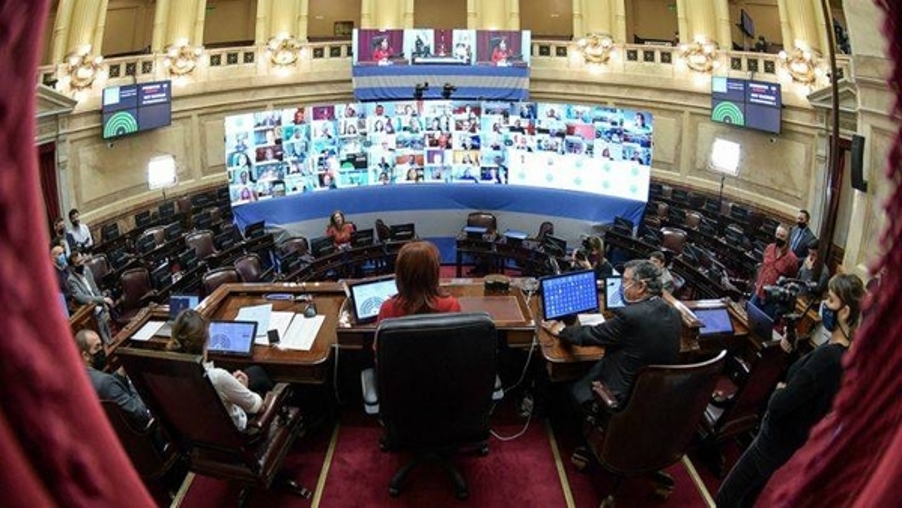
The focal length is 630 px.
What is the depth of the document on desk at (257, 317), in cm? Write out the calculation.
Edges: (234, 319), (270, 319)
Physical size ≈ 23.6 cm
Size in the image = 270 - 234 = 36 px
Depth = focal length · physical size / size in the image = 630 · 23.6 / 36 = 413.0 cm
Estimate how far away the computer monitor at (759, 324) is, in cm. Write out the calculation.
Edges: (755, 305), (762, 341)
Physical size ≈ 23.8 cm
Size in the image = √((762 - 755)² + (341 - 305)²) = 37 px
Depth = focal length · physical size / size in the image = 630 · 23.8 / 37 = 405.2 cm
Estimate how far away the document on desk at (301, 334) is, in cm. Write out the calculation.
Edges: (277, 346), (325, 316)
Physical size ≈ 36.1 cm
Size in the image = √((325 - 277)² + (346 - 316)²) = 57 px
Depth = focal length · physical size / size in the image = 630 · 36.1 / 57 = 399.0 cm
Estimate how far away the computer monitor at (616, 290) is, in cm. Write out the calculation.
Edges: (613, 276), (615, 308)
Physical size ≈ 23.4 cm
Size in the image = √((615 - 613)² + (308 - 276)²) = 32 px
Depth = focal length · physical size / size in the image = 630 · 23.4 / 32 = 460.7 cm
